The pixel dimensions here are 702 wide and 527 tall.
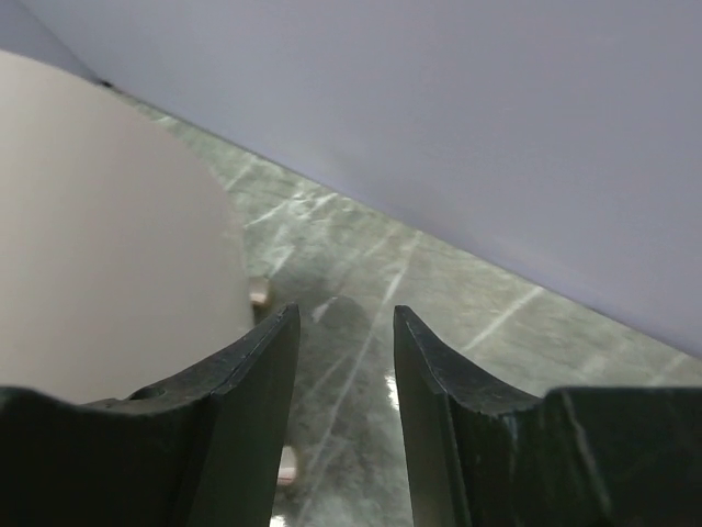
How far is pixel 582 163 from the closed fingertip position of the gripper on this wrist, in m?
0.110

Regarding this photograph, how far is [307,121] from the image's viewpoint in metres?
0.297

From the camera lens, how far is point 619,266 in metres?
0.213

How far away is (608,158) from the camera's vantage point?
0.157 meters

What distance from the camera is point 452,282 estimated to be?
0.967 feet

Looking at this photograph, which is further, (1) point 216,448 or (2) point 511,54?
(2) point 511,54

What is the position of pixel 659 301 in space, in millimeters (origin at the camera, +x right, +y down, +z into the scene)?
(153, 20, 218)

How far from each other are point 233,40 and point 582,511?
29.2 centimetres

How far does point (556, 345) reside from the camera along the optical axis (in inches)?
10.06

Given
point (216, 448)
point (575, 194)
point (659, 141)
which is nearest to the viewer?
point (216, 448)

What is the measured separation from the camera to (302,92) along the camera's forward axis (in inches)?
10.48

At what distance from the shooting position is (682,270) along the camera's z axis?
0.187m

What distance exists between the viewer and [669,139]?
0.134 metres

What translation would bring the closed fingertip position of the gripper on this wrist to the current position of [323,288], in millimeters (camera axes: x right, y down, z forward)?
(-22, 2, 179)

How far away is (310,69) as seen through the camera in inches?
9.24

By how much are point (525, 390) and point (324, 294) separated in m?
0.153

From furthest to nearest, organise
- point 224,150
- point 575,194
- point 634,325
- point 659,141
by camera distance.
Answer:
point 224,150 → point 634,325 → point 575,194 → point 659,141

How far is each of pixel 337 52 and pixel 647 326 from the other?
226 millimetres

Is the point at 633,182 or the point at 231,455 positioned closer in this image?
the point at 231,455

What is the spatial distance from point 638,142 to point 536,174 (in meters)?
0.051

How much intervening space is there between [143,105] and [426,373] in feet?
1.874

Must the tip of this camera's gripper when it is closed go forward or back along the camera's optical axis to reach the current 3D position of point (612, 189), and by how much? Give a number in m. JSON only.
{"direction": "forward", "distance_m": 0.020}

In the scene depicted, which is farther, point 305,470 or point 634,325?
point 305,470

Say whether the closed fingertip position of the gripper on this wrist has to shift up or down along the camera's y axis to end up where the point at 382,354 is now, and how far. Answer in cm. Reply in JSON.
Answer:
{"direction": "down", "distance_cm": 4.4}

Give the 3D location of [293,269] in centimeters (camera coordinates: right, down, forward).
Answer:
(-5.3, 0.7, 34.5)

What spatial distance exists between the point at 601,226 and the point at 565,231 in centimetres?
2.2

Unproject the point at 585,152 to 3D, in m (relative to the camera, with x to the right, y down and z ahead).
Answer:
(0.085, -0.041, 0.161)
